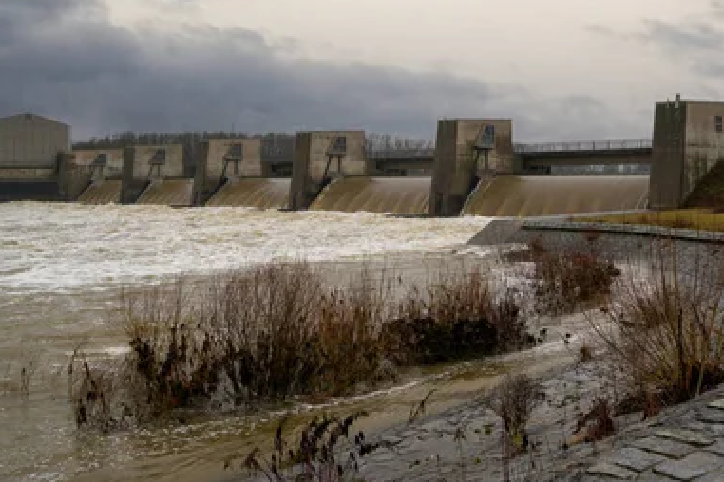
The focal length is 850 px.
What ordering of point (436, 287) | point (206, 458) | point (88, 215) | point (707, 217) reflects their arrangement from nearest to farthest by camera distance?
point (206, 458)
point (436, 287)
point (707, 217)
point (88, 215)

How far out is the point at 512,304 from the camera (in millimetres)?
11810

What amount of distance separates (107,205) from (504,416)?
225ft

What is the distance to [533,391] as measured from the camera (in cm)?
754

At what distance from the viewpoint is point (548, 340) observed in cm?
1173

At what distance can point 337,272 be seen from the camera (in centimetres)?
2080

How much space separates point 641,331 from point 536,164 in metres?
38.6

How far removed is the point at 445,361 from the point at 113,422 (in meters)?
4.12

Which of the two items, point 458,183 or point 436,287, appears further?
point 458,183

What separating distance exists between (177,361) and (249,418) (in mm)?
976

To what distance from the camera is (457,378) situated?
31.9ft

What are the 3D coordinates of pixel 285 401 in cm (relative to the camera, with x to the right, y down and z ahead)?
(-76, 162, 885)

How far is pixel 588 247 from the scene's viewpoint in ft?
73.2

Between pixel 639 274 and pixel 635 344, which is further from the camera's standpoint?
pixel 639 274

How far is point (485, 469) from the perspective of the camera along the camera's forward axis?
5312mm

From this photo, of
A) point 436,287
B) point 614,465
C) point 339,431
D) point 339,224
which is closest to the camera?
point 614,465

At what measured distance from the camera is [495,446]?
6027 millimetres

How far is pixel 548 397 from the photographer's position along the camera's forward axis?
7646mm

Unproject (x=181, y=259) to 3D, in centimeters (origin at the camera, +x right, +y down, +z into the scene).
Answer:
(-518, 50, 2514)

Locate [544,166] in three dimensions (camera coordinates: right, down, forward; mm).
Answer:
(9566, -3927, 43944)

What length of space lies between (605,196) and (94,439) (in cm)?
3232

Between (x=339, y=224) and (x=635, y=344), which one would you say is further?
(x=339, y=224)

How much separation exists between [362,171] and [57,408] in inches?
1755
